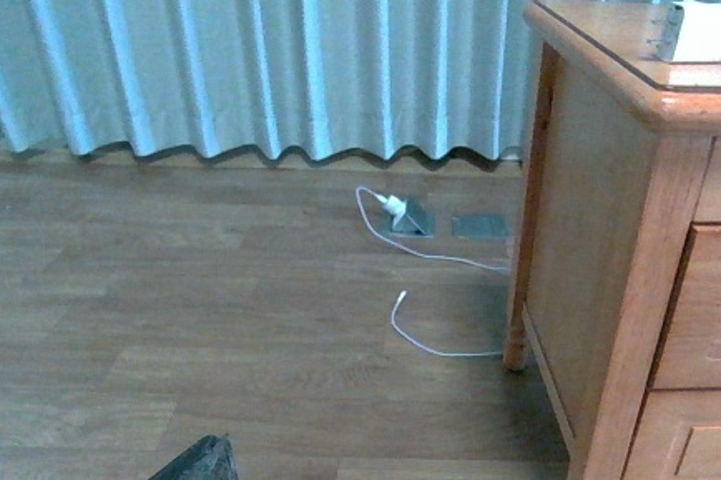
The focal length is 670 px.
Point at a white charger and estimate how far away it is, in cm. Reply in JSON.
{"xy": [701, 29], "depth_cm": 45.0}
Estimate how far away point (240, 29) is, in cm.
151.9
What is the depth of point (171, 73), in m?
1.58
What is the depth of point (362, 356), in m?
1.03
